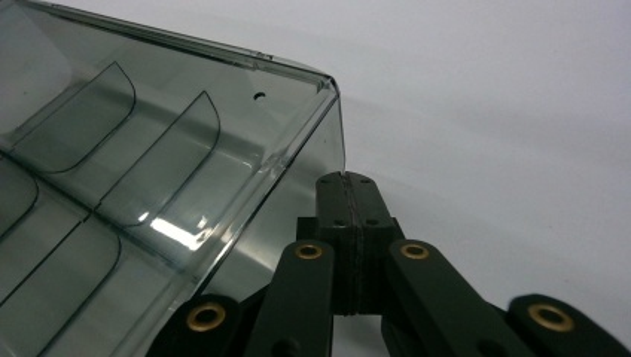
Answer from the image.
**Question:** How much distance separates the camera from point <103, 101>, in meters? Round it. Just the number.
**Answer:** 0.18

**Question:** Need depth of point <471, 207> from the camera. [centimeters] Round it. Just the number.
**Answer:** 11

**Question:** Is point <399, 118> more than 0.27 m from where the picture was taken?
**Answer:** No

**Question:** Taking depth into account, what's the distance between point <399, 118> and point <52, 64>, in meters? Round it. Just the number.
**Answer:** 0.23

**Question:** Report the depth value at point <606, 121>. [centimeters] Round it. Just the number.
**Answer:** 12

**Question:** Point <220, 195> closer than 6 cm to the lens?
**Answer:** No

